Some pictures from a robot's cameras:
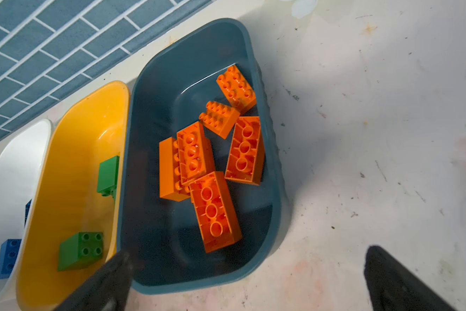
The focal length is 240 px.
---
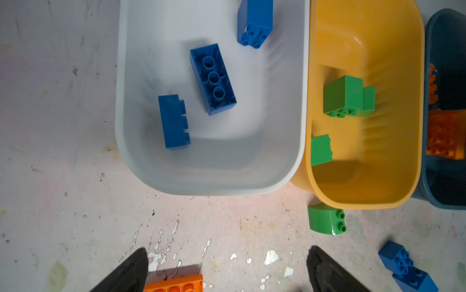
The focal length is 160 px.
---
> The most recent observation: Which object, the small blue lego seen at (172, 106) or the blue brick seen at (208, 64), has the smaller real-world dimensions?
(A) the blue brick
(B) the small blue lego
(B) the small blue lego
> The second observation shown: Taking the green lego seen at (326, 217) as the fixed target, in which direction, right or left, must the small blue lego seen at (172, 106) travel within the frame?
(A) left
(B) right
(B) right
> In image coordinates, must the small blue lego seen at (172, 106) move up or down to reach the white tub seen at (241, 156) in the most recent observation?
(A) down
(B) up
(A) down
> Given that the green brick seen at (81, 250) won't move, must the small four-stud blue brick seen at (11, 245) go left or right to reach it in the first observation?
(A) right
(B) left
(A) right
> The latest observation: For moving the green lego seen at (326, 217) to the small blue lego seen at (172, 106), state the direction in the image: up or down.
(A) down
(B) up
(B) up
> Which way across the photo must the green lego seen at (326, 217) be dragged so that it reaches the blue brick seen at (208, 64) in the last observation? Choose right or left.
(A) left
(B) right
(A) left
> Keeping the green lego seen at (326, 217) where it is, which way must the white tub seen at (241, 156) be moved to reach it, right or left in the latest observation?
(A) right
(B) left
(A) right
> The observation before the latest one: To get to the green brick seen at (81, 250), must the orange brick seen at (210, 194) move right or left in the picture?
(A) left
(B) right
(A) left
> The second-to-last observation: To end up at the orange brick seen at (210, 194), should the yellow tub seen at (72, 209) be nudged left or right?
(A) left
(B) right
(B) right
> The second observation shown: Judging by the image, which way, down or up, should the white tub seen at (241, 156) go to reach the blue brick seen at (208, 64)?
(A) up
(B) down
(A) up
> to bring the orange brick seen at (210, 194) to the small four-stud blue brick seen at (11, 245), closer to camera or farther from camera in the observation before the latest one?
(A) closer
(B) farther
(B) farther
